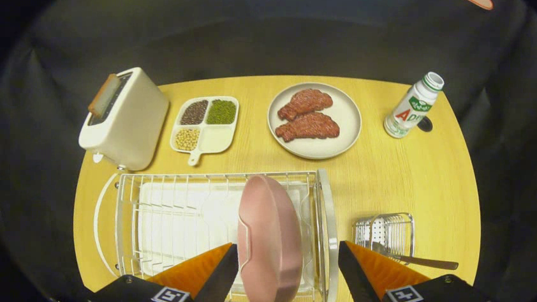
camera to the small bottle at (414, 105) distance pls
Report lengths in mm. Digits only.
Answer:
317
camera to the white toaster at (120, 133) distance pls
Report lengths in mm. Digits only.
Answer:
288
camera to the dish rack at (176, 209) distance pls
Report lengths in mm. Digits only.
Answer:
358
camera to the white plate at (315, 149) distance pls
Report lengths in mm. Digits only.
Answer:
410
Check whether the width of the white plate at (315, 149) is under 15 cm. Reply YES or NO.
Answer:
NO
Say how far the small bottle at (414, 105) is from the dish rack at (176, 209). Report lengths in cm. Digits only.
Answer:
50.3
